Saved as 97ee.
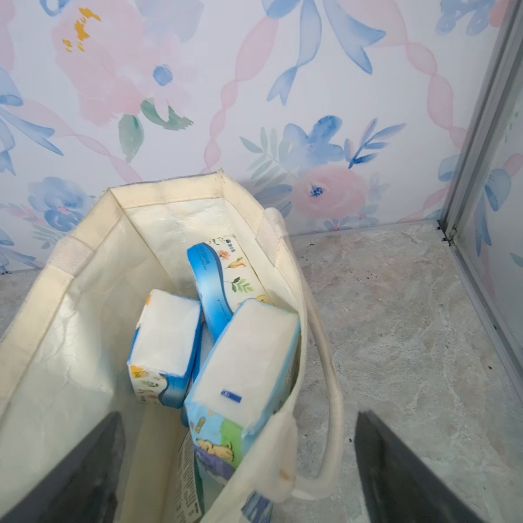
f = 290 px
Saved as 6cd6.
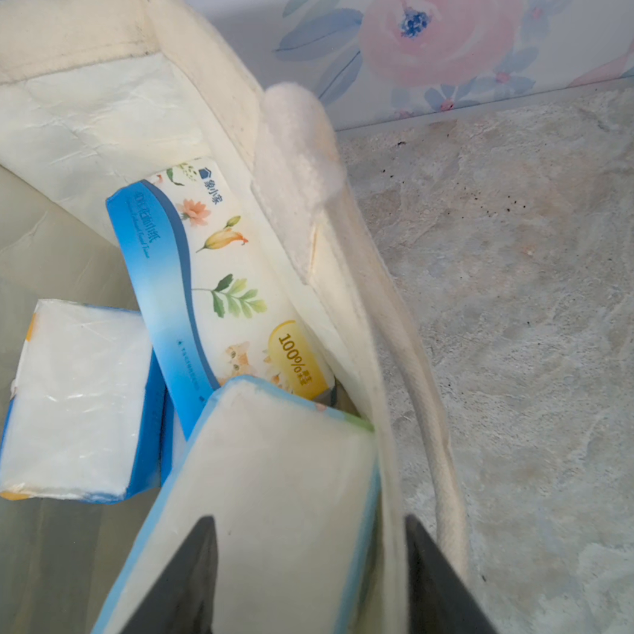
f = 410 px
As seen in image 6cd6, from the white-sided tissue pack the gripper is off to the right.
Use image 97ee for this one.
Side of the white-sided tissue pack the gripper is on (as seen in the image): right
